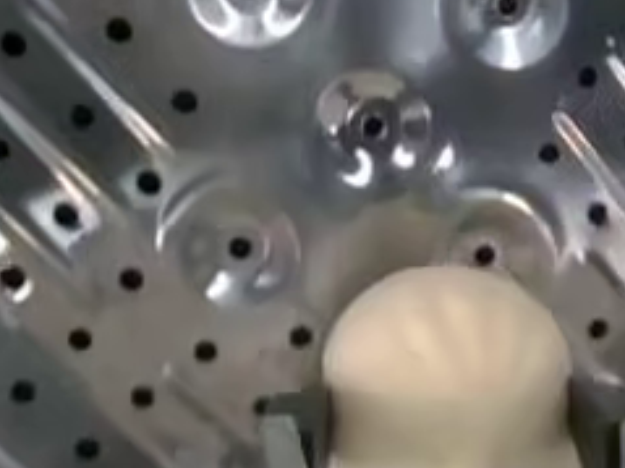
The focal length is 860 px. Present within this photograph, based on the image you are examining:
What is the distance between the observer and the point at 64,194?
24.5 cm

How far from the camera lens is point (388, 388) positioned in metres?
0.227

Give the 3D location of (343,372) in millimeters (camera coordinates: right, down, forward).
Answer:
(9, 37, 231)

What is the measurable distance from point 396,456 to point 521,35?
0.400 feet

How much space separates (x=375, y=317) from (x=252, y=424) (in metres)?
0.067

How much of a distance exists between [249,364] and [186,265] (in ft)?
0.114

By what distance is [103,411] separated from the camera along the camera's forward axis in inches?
10.23

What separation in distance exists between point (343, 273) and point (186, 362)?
0.052 metres

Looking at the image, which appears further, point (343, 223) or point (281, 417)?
point (343, 223)

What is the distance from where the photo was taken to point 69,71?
237 millimetres

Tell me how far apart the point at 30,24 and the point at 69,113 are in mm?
24

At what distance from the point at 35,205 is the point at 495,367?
0.131 meters

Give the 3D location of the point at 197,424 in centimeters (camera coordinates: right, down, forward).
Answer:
(-3.4, 5.7, 26.7)

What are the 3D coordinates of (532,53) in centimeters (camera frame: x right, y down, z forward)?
(6.3, -5.2, 24.2)

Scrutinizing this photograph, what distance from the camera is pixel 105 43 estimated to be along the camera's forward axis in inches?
9.30

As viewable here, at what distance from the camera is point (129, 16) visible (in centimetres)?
23.5

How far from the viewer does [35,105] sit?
239mm

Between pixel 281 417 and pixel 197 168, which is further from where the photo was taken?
pixel 197 168

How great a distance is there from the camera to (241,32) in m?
0.237

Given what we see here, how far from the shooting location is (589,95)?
24.4 cm

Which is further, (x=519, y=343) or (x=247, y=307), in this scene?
(x=247, y=307)
